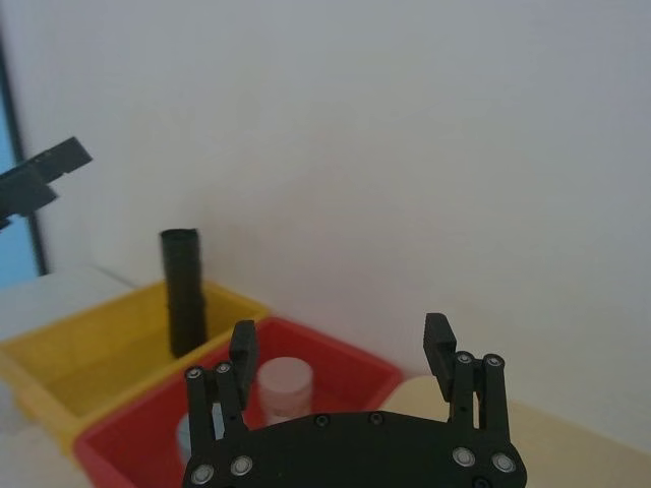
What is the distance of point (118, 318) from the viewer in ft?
1.672

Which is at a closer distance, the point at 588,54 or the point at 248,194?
the point at 588,54

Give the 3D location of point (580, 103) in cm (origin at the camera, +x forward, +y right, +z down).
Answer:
(27.0, 17.3, -9.6)

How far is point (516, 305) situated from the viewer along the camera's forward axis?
0.341 m

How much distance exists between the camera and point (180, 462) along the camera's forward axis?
0.361m

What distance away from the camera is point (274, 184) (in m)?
0.454

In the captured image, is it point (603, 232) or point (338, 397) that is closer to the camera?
point (603, 232)

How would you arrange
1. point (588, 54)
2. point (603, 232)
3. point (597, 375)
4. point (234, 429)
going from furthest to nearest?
1. point (597, 375)
2. point (603, 232)
3. point (588, 54)
4. point (234, 429)

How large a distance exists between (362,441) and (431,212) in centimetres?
27.7

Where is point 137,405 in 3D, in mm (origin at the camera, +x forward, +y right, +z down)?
(343, -164, 139)

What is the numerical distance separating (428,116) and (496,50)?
0.069 meters

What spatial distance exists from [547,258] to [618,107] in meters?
0.117

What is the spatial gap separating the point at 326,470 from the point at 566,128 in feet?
0.932

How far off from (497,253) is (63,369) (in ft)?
1.604

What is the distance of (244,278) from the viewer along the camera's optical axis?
525mm

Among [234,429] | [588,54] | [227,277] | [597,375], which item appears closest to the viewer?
[234,429]

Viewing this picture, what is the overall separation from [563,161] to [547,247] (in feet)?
0.223

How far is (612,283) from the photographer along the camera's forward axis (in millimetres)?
296

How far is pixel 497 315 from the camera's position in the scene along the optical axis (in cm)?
35.2

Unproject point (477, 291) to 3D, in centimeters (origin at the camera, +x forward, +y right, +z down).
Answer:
(35.6, 13.4, 4.2)

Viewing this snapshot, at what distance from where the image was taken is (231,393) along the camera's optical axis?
0.456ft

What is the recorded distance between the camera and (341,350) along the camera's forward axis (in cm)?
43.7
